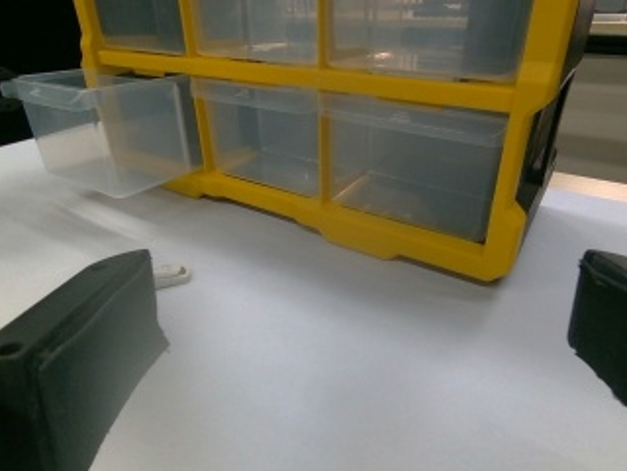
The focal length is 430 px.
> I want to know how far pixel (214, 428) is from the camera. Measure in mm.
It's roughly 185 mm from the lens.
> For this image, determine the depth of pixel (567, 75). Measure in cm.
About 22.0 cm.
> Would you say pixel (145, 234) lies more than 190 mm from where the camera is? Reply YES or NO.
YES
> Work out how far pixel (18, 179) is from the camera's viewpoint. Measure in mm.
Its depth is about 441 mm.
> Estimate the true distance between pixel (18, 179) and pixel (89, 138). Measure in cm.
Roughly 20.2 cm in a straight line.
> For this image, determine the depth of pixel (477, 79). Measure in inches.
About 8.6 in from the camera.
